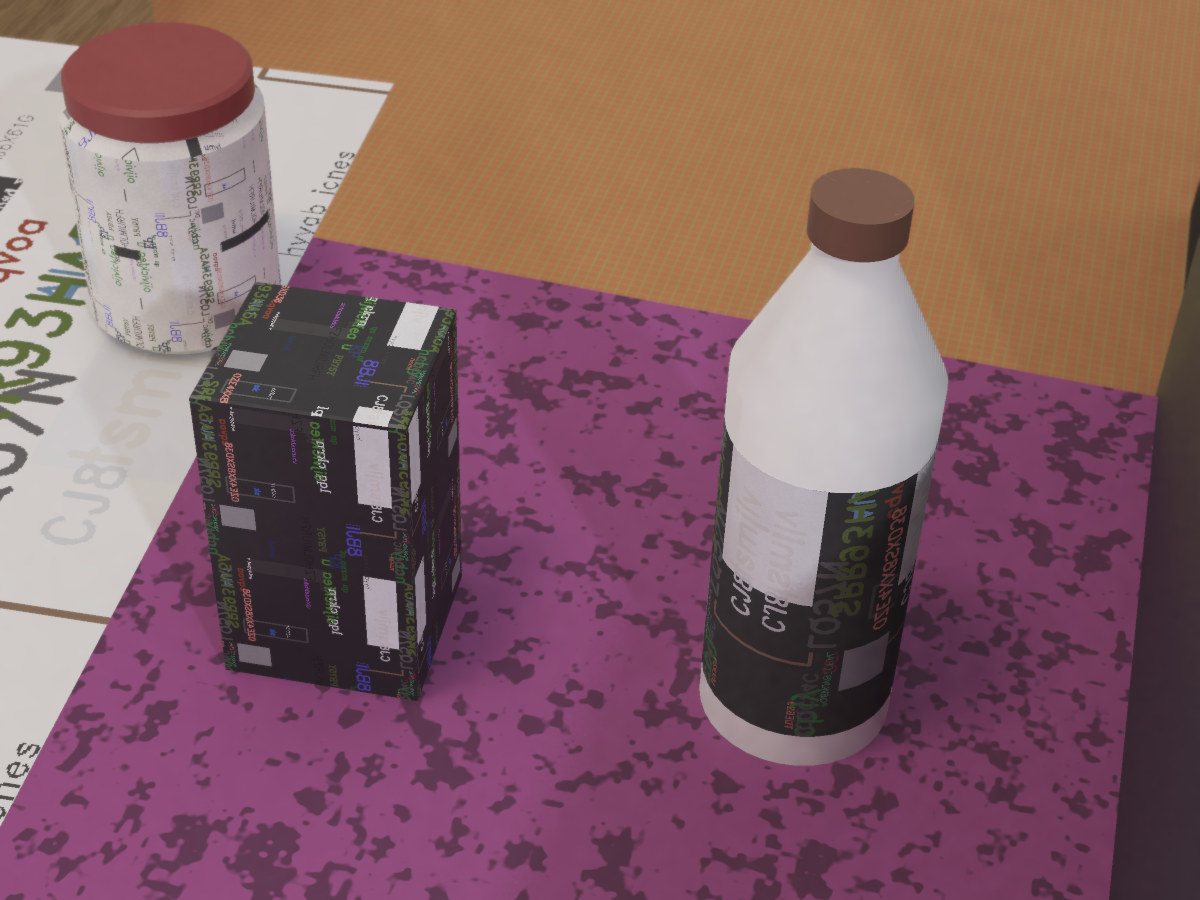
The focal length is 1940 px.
**Question:** In three-dimensional space, how far apart are the jar seen at (168, 182) and the surface at (275, 498)? (in centimeters) Answer in a sentence.
**Answer:** The direct distance between the jar seen at (168, 182) and the surface at (275, 498) works out to 20 cm.

**Question:** Is distance camera to the surface at (837, 97) smaller than 100 cm? Answer yes or no.
**Answer:** No.

**Question:** Depth to the surface at (793, 553), please. (in centimeters) Answer in a sentence.
**Answer:** The picture puts the surface at (793, 553) at a depth of 61 cm.

